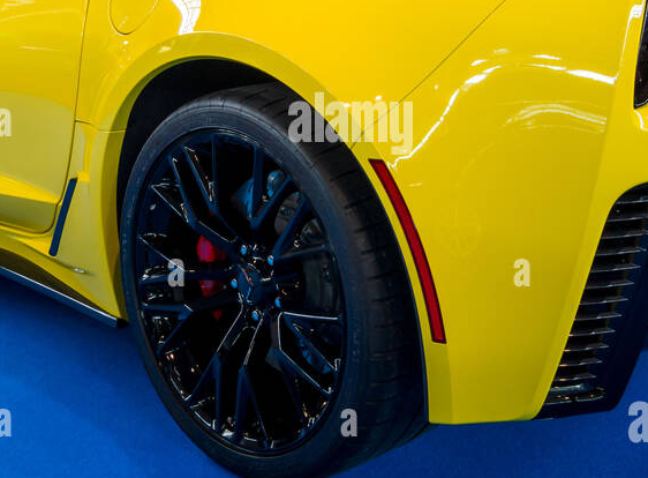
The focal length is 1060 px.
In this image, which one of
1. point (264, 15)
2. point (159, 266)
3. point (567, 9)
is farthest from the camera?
point (159, 266)

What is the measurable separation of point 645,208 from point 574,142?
0.14m

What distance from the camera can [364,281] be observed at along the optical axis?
164 centimetres

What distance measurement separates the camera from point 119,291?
221 centimetres

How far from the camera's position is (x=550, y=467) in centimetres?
203

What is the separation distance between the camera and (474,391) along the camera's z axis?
1598 millimetres

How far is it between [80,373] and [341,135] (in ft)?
3.84

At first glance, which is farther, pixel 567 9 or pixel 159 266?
pixel 159 266

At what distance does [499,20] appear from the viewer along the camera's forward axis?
149 centimetres

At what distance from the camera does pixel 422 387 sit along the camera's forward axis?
67.7 inches

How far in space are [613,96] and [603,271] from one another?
25cm

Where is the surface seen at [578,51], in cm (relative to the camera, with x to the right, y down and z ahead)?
(35, -26, 143)

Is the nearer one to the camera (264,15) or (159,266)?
(264,15)

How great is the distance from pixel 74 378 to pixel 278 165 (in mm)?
963

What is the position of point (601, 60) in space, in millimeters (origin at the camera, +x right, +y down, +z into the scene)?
(374, -240, 1415)

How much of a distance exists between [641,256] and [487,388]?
30 centimetres

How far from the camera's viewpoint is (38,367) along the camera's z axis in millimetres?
2543

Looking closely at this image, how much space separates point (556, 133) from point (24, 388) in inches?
58.3

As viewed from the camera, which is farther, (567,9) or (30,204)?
(30,204)

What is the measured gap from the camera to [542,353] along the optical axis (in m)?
1.55

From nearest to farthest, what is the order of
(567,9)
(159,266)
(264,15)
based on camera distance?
(567,9)
(264,15)
(159,266)

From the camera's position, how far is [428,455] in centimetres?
209

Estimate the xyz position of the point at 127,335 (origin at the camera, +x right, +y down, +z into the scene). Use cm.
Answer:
(-50, 24, 275)
